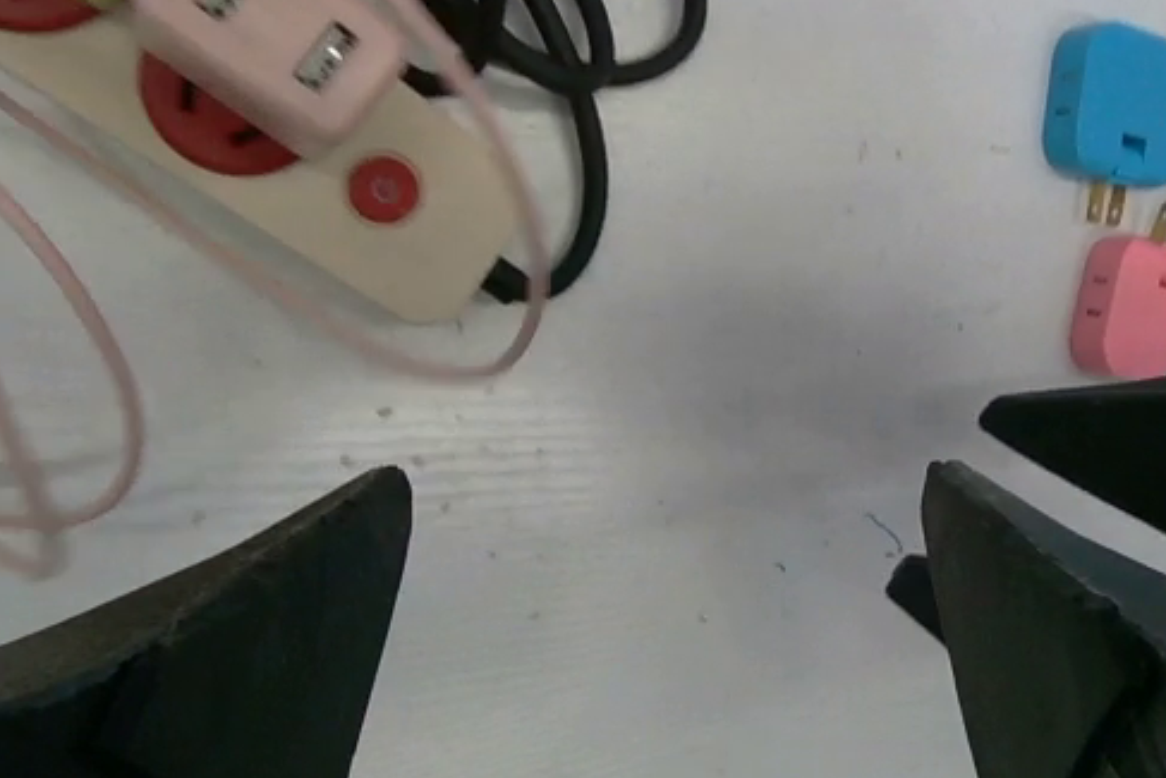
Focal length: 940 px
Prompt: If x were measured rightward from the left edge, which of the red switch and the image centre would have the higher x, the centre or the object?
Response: the centre

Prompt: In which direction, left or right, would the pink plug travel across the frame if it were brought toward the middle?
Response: right

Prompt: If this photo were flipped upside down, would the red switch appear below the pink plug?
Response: no

